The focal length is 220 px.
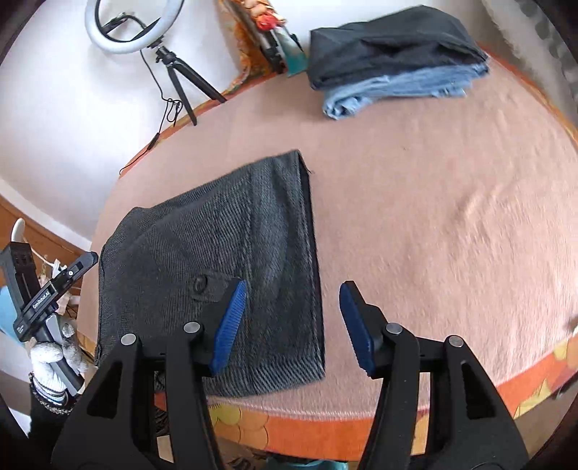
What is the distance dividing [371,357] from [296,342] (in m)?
0.072

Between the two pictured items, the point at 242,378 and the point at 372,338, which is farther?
the point at 242,378

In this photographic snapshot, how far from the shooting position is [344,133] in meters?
0.244

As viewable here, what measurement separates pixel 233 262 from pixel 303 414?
0.125m

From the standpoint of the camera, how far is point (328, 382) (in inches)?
4.72

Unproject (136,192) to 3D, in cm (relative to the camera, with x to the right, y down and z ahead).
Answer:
(-36.3, -9.2, 43.7)

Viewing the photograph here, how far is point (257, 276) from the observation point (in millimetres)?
157

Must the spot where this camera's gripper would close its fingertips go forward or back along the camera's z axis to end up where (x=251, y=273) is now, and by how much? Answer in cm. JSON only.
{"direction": "forward", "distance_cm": 3.0}

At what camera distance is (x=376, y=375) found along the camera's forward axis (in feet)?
0.198

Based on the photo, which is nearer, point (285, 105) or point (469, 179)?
point (469, 179)

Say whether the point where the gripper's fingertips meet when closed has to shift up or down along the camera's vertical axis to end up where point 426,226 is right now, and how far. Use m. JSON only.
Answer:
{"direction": "up", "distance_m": 0.039}

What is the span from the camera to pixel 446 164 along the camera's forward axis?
15.5 cm

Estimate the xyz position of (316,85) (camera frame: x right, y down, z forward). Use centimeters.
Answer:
(3.5, -18.1, 23.4)

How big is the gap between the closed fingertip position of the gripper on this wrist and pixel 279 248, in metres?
0.044

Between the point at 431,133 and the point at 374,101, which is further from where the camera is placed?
the point at 374,101

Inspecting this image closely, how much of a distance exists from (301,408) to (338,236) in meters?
0.133

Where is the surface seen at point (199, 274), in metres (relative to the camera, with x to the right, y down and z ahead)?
(-0.074, 0.037, 0.172)

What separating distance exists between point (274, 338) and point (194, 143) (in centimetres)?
40.5

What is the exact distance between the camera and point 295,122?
0.966ft

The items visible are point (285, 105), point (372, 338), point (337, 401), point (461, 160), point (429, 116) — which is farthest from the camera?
point (285, 105)

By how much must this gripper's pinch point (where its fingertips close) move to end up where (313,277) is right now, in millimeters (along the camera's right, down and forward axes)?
(16, -4, 22)

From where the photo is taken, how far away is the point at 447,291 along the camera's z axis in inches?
4.58

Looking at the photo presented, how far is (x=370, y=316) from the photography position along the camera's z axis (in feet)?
0.264

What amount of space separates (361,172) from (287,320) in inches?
5.81

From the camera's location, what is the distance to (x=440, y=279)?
0.123m

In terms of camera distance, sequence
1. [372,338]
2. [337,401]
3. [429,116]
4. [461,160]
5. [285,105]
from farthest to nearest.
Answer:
[285,105] → [429,116] → [461,160] → [337,401] → [372,338]

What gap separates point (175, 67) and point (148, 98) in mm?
200
